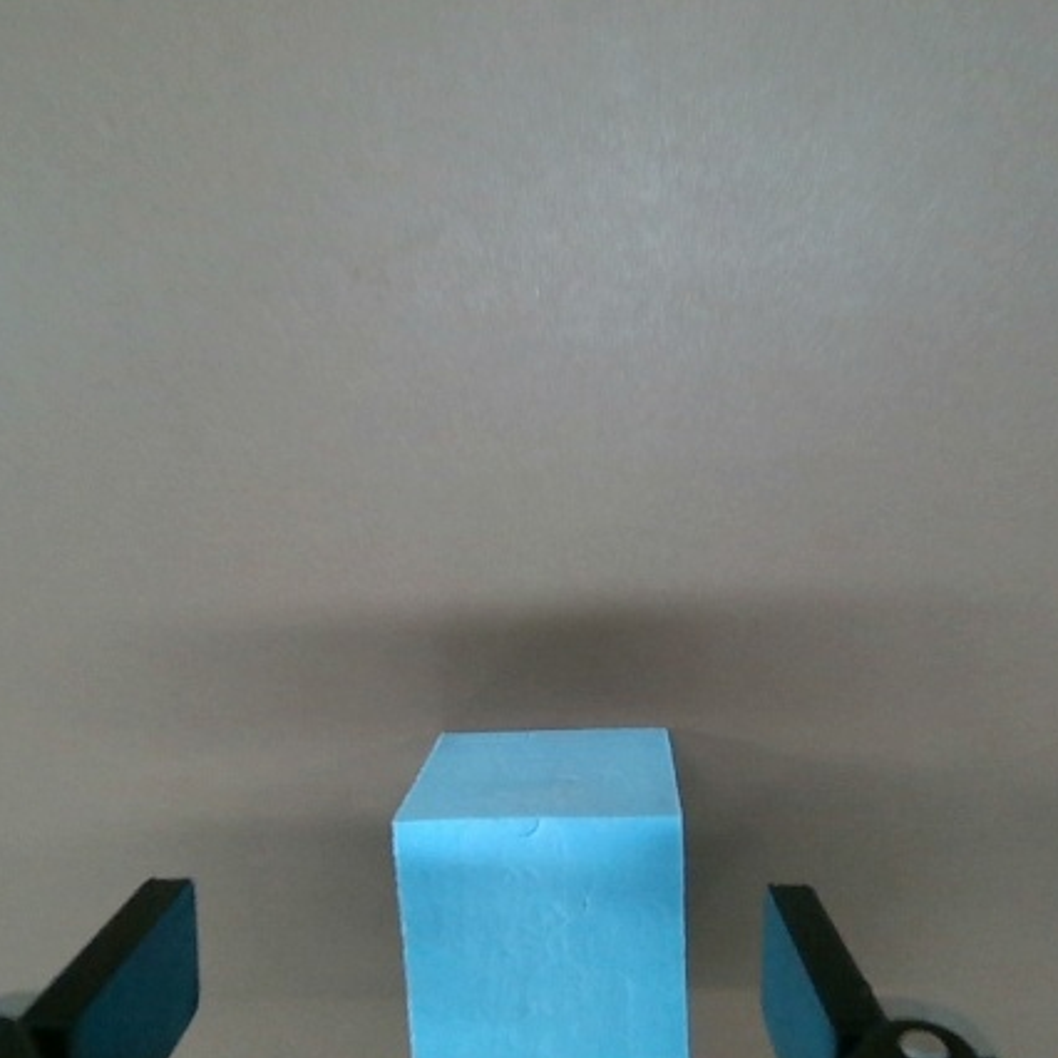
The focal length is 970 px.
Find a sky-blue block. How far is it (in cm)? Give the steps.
Pixel: (540, 840)
Endpoints: (400, 909), (683, 901)
Span in the image = √((683 − 400)² + (909 − 901)²) = 283 px
True span ≈ 5.4 cm
Depth = focal length × true span ÷ span in the image = 970 × 5.4 ÷ 283 = 18.5 cm
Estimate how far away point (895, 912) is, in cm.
25.5
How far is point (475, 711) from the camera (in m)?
0.254
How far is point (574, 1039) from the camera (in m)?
0.186
